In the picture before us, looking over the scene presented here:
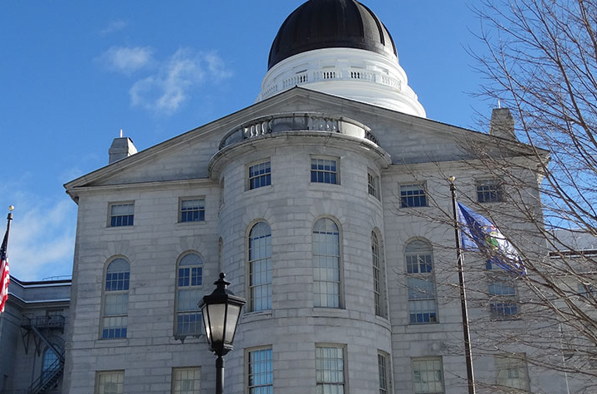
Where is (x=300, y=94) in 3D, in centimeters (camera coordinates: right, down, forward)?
(8, -464, 3675)

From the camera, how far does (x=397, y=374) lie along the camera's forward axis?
1286 inches

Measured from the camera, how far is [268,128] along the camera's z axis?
1322 inches

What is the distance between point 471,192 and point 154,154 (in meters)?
14.5

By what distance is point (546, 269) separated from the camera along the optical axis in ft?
40.1

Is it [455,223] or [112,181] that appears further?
[112,181]

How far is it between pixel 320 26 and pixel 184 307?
2146 centimetres

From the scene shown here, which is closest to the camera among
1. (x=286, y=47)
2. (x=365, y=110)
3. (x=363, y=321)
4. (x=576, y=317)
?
(x=576, y=317)

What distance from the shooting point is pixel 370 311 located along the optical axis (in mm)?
31609

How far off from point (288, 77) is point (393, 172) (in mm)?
14926

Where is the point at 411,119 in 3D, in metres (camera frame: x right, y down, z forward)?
(5.00, -3.45, 36.16)

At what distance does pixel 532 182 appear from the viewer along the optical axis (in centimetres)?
1216

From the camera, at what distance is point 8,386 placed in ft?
145

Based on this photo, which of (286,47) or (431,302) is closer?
(431,302)

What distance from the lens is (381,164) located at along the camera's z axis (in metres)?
34.9

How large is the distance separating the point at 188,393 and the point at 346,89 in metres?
19.6

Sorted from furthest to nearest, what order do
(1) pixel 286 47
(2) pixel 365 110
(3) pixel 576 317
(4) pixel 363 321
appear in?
(1) pixel 286 47, (2) pixel 365 110, (4) pixel 363 321, (3) pixel 576 317

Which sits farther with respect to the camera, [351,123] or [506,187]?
[351,123]

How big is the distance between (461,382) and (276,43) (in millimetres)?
27238

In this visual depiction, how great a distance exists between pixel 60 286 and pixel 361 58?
71.9ft

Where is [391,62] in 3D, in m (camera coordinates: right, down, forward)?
(5.62, -8.11, 49.14)

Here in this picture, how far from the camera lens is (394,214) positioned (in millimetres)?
34757

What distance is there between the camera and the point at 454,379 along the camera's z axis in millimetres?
32253
